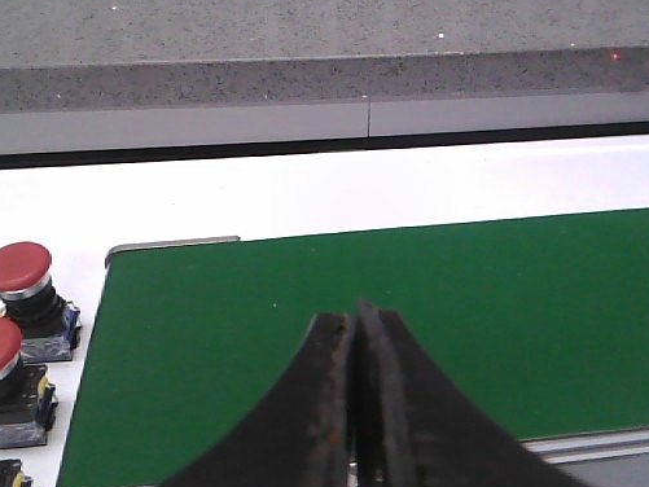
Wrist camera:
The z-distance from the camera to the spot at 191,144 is 57.4 centimetres.
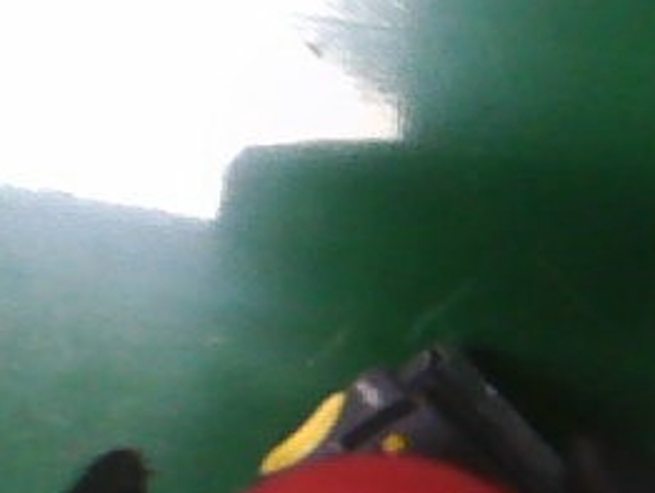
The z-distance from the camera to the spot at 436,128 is 17.3 centimetres.
